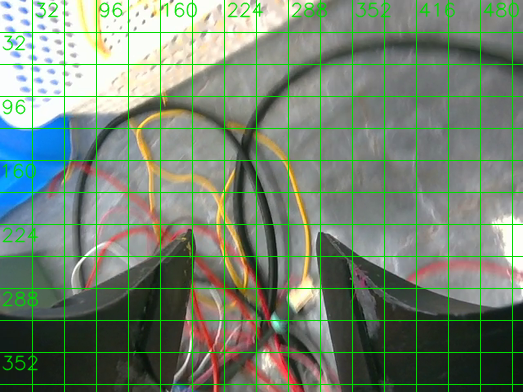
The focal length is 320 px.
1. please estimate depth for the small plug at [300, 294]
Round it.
18 cm.
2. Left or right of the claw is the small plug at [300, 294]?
Right.
